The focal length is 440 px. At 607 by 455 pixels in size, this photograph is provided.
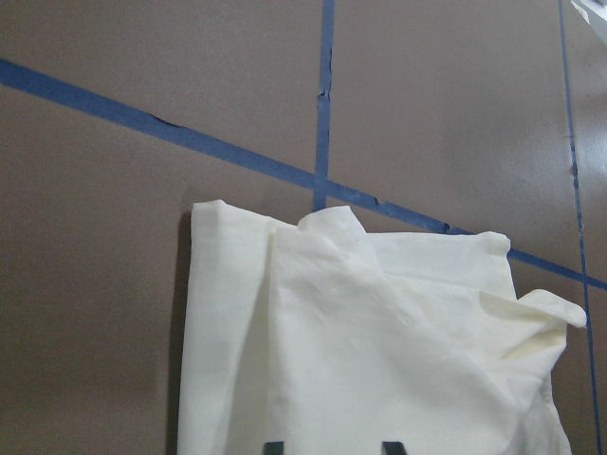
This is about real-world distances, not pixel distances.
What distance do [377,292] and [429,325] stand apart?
38 mm

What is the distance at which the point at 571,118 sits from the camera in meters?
0.55

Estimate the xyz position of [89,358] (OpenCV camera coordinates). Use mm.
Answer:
(-82, 49, 168)

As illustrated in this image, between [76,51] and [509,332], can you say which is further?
[509,332]

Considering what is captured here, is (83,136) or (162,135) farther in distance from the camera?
(162,135)

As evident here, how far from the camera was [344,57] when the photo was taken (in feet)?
0.96

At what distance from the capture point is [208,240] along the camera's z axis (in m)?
0.20

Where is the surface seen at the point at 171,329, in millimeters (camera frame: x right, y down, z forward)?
(-57, 43, 190)

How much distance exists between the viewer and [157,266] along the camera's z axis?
0.624 feet

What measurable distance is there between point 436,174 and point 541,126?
227 millimetres

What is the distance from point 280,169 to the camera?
0.24 m

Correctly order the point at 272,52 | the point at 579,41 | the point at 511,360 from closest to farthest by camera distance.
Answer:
the point at 272,52 < the point at 511,360 < the point at 579,41

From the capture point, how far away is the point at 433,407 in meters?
0.24

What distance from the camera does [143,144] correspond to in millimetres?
195

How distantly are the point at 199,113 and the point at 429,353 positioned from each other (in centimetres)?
17.1

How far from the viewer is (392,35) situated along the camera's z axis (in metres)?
0.33

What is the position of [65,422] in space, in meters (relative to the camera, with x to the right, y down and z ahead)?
(-0.087, 0.070, 0.160)

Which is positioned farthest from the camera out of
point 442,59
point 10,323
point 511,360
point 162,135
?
point 442,59

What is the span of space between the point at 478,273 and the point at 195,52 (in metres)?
0.26

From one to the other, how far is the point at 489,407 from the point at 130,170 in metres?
0.23

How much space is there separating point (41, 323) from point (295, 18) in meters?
0.22

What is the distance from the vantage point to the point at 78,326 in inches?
6.61
